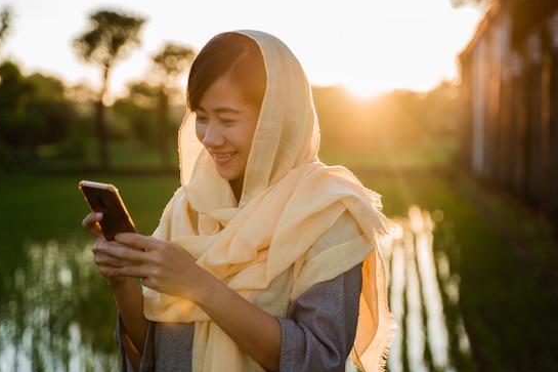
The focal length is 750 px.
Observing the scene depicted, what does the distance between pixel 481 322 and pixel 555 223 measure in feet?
9.16

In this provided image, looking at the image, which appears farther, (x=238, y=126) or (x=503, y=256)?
(x=503, y=256)

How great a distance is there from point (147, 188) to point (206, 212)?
16.9m

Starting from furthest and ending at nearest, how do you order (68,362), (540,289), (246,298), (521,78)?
(521,78), (540,289), (68,362), (246,298)

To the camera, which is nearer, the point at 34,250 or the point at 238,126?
the point at 238,126

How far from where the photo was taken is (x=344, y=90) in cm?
3957

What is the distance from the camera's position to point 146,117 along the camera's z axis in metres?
41.0

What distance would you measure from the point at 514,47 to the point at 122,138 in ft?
132

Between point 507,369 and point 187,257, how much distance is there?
2.87 metres

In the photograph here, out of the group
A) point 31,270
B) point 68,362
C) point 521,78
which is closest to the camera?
point 68,362

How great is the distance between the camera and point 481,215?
1065cm

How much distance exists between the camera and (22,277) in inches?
258

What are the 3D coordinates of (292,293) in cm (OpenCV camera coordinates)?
(3, 22, 149)

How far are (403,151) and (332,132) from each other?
13.5ft

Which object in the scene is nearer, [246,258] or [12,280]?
[246,258]

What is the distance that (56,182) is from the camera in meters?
20.7

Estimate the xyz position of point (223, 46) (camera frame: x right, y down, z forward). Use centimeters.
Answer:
(-11, -28, 151)

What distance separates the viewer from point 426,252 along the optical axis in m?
8.15

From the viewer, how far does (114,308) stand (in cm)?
541

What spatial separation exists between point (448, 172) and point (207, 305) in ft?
65.6

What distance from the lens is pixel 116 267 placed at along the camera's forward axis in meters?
1.39

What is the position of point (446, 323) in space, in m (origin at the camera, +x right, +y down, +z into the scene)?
(1.12, 0.92, 5.00)

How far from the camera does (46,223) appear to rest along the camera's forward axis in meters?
10.6
